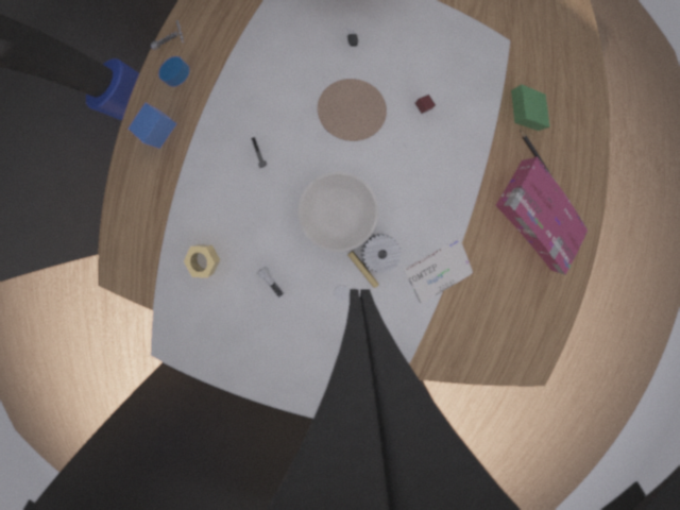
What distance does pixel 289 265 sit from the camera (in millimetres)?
325

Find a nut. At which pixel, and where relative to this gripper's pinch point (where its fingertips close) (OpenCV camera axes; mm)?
(194,264), offset (-195, -8, 175)

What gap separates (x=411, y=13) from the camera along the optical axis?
27.4cm

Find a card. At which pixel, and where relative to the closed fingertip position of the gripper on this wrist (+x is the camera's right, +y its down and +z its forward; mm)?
(439, 271), offset (119, 2, 199)

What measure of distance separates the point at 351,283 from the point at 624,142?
7.531 feet

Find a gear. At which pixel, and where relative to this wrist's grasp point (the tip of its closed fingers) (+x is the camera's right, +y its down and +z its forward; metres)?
(386, 257), offset (0.043, -0.016, 0.172)

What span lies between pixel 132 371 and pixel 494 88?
1879 mm

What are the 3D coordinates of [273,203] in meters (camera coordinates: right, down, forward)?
(-0.079, -0.062, 0.313)

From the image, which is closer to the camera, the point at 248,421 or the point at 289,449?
the point at 289,449

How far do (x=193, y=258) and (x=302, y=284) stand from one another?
5.66 inches

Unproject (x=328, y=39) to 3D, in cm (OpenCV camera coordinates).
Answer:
(-1.5, -28.6, 27.9)

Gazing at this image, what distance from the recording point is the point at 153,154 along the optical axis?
293 mm

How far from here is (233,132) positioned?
0.296m

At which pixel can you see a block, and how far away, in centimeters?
[425,103], 28.3 centimeters

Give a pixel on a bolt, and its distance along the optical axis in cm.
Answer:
[270,281], 31.5 cm

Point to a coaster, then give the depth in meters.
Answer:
(352, 109), 0.294 meters

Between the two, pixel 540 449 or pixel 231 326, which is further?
pixel 540 449

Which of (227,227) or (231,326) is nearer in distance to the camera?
(227,227)

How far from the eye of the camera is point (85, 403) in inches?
46.06

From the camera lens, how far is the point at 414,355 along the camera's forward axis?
35.4 cm

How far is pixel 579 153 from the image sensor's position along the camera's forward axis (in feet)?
1.036

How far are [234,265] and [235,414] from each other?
44.3 centimetres

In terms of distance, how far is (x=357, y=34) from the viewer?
279 millimetres
